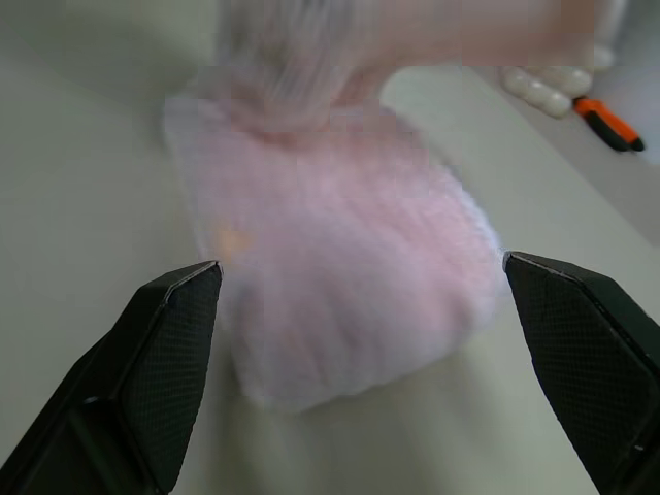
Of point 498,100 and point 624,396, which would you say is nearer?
point 624,396

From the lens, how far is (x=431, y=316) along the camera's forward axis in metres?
0.157

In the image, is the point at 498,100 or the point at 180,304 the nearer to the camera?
the point at 180,304

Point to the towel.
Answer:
(330, 259)

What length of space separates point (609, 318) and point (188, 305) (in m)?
0.076

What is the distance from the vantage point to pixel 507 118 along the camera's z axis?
0.398 meters

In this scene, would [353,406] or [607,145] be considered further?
[607,145]

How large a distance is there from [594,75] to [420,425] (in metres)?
0.554

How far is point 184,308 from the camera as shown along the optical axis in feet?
0.260

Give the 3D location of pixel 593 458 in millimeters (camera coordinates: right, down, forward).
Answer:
(46, 36, 69)

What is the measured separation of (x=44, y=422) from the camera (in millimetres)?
54

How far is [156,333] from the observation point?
6.7 cm

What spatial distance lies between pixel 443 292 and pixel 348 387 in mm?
55

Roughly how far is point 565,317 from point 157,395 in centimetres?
7.6

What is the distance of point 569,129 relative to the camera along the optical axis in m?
0.457

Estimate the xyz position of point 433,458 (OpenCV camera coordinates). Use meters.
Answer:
(0.037, 0.071, 0.136)

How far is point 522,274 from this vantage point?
0.319ft

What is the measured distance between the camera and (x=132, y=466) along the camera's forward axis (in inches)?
2.43
